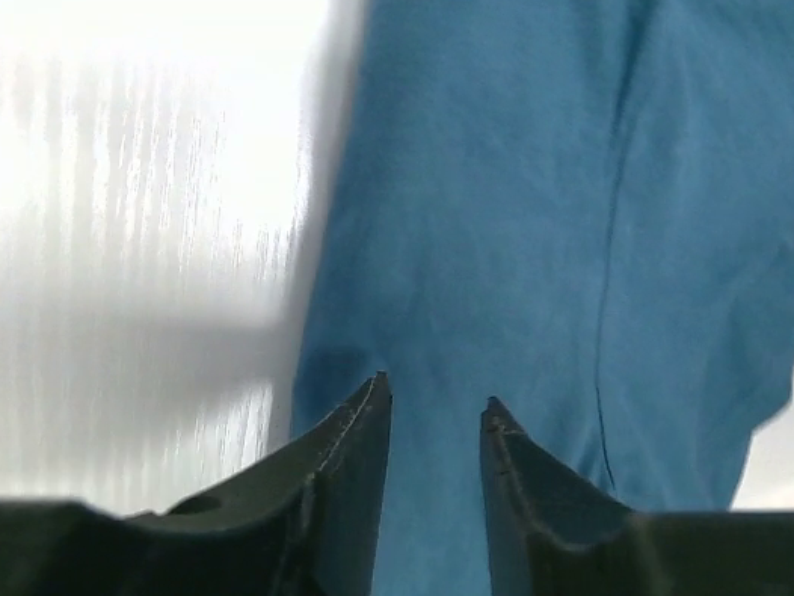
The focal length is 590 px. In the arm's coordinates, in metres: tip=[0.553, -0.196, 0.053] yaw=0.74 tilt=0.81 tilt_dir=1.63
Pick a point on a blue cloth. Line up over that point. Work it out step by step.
Blue cloth: at (590, 225)
Going straight down, the gripper lands at: (386, 383)
Offset right in the image ≈ 0.077 m
Offset up in the image ≈ 0.040 m
Image right, in the arm's axes = (cos(yaw), sin(yaw)) = (cos(0.74), sin(0.74)) = (0.738, 0.674)
Image up, in the arm's axes = (-sin(yaw), cos(yaw)) = (-0.674, 0.738)
Move = offset right × image right + offset up × image up = 0.077 × (0.738, 0.674) + 0.040 × (-0.674, 0.738) = (0.030, 0.081) m
Target = tip + move = (0.553, -0.196) + (0.030, 0.081) = (0.583, -0.115) m
Distance to move = √(0.030² + 0.081²) = 0.086 m
Already lined up (within 0.02 m)? 0.086 ≥ 0.02, so no
